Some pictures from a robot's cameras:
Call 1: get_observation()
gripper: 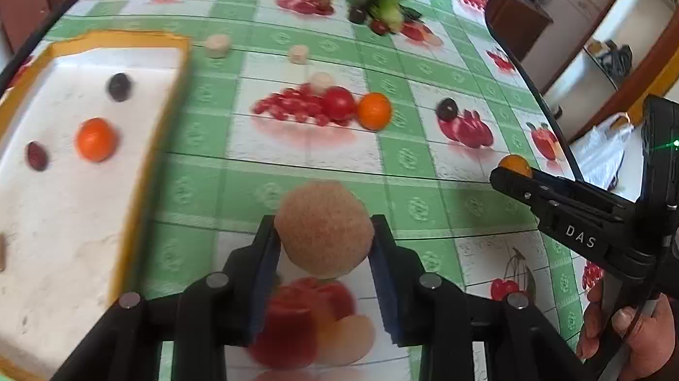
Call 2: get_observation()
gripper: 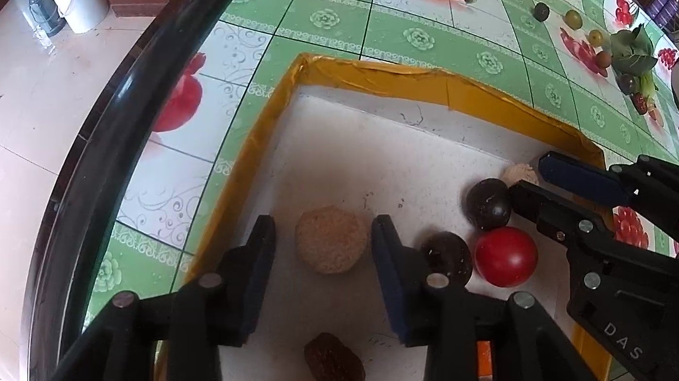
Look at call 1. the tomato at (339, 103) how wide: Edge to edge, the tomato at (339, 103) spans 30 mm.
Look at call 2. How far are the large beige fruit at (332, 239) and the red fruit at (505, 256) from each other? Measured point to point, the large beige fruit at (332, 239) and the red fruit at (505, 256) are 78 mm apart.
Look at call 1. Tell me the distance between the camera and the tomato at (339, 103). The camera is separated from the tomato at (339, 103) by 263 mm.
